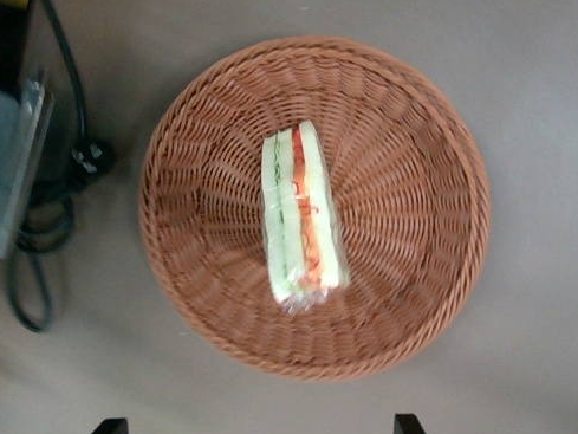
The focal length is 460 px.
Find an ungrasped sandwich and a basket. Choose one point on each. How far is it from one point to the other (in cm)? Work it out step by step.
Ungrasped sandwich: pixel (300, 220), depth: about 33.4 cm
Basket: pixel (419, 136), depth: about 38.3 cm
Difference in the image plane: about 12.1 cm
Depth difference = 38.3 - 33.4 = 4.9 cm
Total distance = sqrt(difference in the image plane^2 + depth difference^2) = sqrt(12.1^2 + 4.9^2) = 13.1 cm
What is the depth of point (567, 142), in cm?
39.5
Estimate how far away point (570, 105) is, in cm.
38.6
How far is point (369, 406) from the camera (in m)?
0.492
